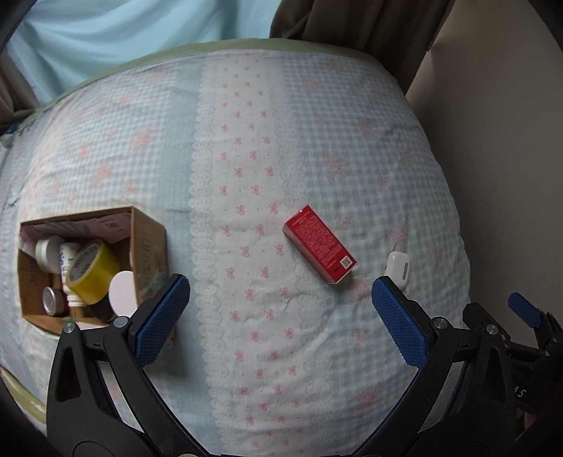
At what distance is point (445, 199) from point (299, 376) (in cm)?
43.1

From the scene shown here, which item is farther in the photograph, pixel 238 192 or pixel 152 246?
pixel 238 192

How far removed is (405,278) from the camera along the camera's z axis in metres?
0.282

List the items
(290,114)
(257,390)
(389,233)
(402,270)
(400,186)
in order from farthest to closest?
1. (290,114)
2. (400,186)
3. (389,233)
4. (402,270)
5. (257,390)

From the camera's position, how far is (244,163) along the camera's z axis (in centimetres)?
33.3

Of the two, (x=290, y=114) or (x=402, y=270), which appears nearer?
(x=402, y=270)

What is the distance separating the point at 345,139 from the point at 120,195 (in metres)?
0.412

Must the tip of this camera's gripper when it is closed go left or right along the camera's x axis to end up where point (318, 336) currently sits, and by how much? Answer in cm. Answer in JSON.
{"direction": "right", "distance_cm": 5.2}

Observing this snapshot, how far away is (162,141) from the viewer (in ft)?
1.095

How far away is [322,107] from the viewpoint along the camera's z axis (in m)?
0.385

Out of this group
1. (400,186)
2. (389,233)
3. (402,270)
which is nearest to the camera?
(402,270)

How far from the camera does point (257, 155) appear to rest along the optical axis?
339mm

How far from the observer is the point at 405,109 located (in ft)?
1.414

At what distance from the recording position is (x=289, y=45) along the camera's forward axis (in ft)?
1.477

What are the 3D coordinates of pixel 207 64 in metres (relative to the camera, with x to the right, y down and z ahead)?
(-0.176, -0.354, 0.399)

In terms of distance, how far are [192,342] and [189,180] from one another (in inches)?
9.70

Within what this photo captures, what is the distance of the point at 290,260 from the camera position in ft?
0.987

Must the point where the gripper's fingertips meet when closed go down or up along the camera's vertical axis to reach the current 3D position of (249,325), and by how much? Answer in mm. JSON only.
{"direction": "down", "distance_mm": 117}

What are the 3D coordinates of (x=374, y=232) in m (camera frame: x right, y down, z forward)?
(0.147, 0.028, 0.320)

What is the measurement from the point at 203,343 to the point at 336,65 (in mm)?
630

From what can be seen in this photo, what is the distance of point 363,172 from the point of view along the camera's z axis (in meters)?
0.348

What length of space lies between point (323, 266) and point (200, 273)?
0.170 m

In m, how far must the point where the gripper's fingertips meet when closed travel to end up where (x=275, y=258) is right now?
0.171

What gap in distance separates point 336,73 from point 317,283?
18.08 inches

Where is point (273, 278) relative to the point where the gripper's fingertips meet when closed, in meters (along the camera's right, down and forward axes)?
(-0.011, 0.053, 0.160)

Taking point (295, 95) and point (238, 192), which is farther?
point (295, 95)

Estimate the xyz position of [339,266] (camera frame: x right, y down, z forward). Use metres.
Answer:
(0.073, 0.066, 0.264)
